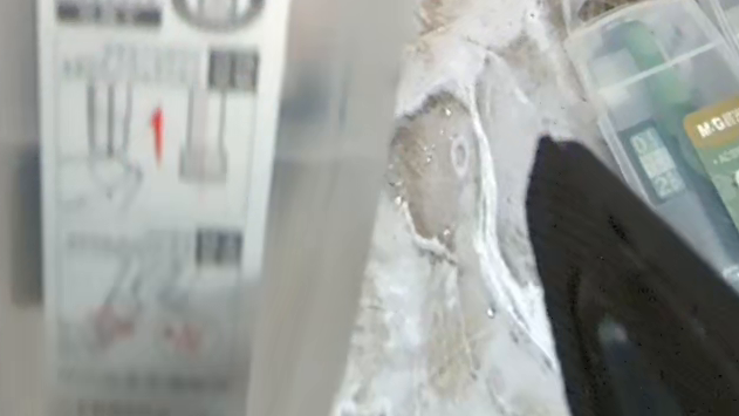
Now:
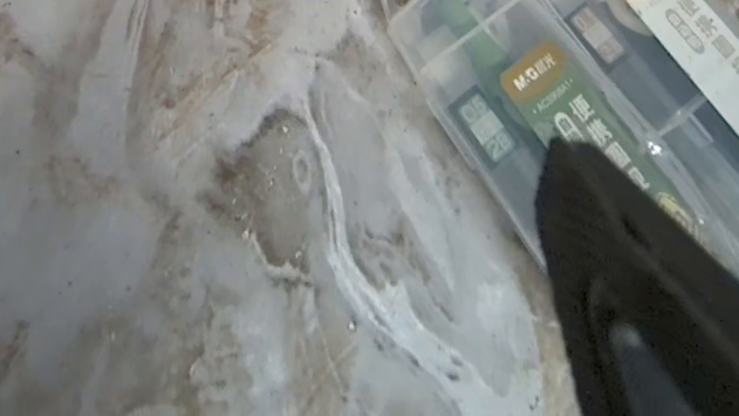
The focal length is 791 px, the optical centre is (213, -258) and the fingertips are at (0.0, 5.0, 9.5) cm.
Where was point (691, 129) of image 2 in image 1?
out of view
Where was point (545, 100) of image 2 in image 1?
[728, 153]
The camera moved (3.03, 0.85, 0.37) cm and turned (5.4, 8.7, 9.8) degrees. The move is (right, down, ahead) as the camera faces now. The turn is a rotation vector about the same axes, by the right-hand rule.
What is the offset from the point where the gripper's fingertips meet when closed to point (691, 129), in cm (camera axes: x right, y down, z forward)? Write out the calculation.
Match in image 1: out of view, so can't triangulate
Estimated depth: about 21.7 cm
Right of the camera: about 13.1 cm
Down from the camera: about 9.9 cm
From the fingertips = (right, down, depth) - fingertips = (13.1, 9.9, 21.7) - (0.0, 5.0, 9.5) = (13.1, 4.9, 12.2) cm
Would closing now pinch that exact spot? no
